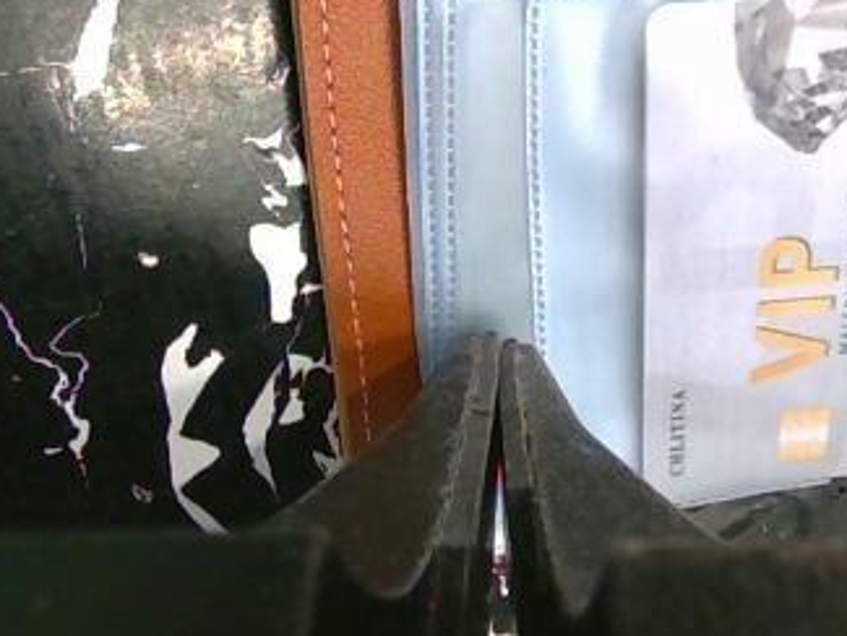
### Please estimate the fingertips' distance from the whitish VIP credit card @ (835, 134).
(a) 11.1cm (b) 3.0cm (c) 1.6cm (d) 5.8cm
d

